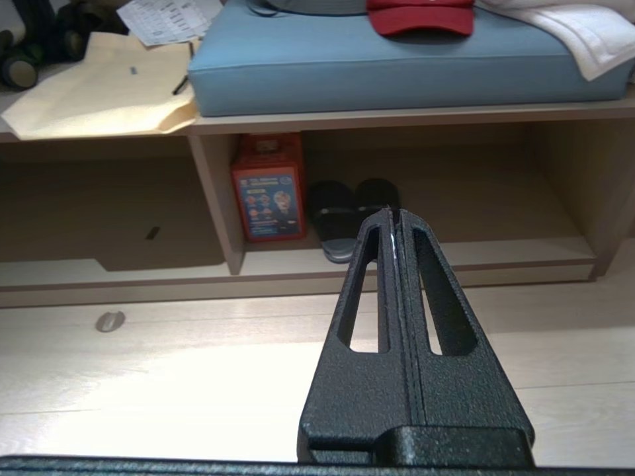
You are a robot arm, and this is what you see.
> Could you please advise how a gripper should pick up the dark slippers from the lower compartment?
Reach in slowly without bumping the compartment's edges, and grip one slipper at a time.
> Measure how far the point seen at [513, 255] and the surface at [142, 58] are from each other. Measure in centimeters.
The distance is about 89.8 centimetres.
> Taking 30 centimetres as the threshold, is the surface at [350, 37] beyond it from the camera?
yes
> what is the distance from camera to the surface at [237, 338] minus the distance to the surface at [190, 434]
Measure in centimeters.
By about 14.5 centimetres.
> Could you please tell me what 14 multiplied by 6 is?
It is 84.
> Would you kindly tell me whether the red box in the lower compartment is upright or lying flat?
The red box is standing upright.
> Give me the depth of the point seen at [513, 255]. Measure in centimeters.
The point seen at [513, 255] sits about 91.0 centimetres away.
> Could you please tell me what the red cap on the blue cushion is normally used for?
It is normally worn on the head, often to shade the face and eyes from the sun.
